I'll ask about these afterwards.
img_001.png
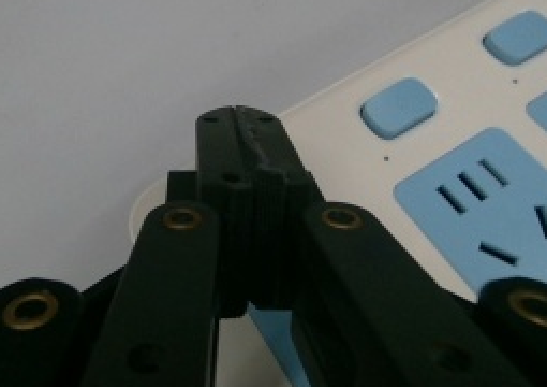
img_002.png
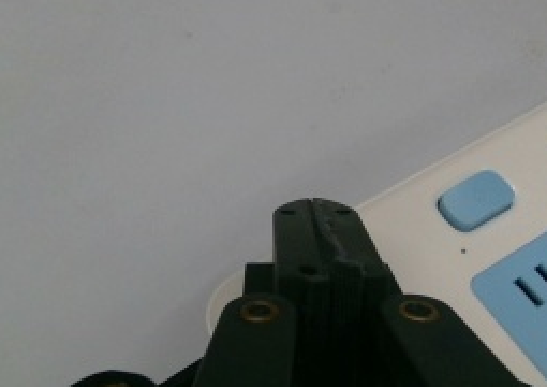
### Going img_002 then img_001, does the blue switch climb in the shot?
yes

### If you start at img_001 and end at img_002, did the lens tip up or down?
up

